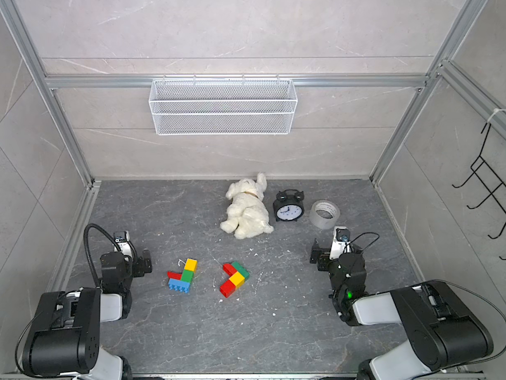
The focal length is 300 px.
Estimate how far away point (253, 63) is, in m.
0.905
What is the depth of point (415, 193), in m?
1.057
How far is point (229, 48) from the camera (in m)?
0.876
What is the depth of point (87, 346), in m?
0.450
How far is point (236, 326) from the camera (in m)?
0.862
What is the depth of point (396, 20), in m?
0.822
